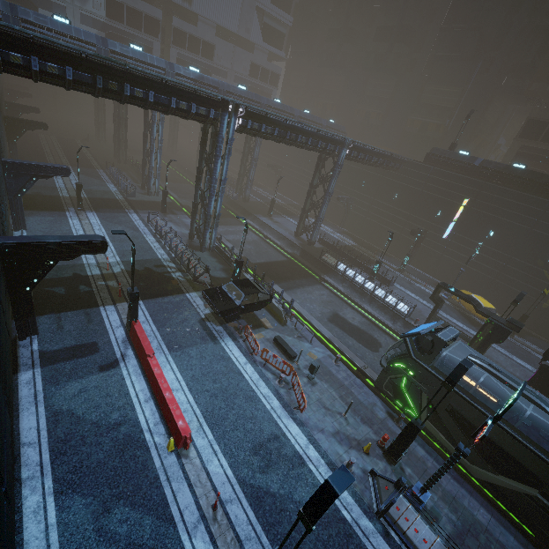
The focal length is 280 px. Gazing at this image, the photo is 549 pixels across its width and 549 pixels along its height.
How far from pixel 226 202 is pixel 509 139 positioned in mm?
57835

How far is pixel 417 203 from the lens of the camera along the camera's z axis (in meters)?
36.5

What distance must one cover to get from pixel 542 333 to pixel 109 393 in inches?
1504

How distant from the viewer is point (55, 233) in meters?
21.7

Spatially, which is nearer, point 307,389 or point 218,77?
point 307,389

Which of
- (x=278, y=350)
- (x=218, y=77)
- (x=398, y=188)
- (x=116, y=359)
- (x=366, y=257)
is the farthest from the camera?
(x=218, y=77)

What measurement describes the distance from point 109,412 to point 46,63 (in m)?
16.7

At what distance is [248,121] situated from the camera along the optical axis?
70.3ft

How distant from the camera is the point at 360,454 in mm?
12315

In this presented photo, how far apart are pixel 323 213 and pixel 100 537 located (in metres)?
30.2

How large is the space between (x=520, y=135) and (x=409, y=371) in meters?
44.7

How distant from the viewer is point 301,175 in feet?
168

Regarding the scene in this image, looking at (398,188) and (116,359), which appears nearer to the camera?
(116,359)

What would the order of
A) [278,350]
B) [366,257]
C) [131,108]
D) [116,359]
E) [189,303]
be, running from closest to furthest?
1. [116,359]
2. [278,350]
3. [189,303]
4. [366,257]
5. [131,108]

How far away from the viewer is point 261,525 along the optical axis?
9233 millimetres

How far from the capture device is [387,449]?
12411mm

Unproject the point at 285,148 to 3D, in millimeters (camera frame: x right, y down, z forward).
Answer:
(2216, -23926, 53744)

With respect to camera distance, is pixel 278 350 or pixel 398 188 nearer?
pixel 278 350

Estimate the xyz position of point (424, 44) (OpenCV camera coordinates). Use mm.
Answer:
(25087, -38453, 47330)

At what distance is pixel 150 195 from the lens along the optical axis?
3454cm

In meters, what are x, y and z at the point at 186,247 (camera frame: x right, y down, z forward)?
(-7.18, -2.23, 23.09)

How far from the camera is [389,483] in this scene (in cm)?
1090

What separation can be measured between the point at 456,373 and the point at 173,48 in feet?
205
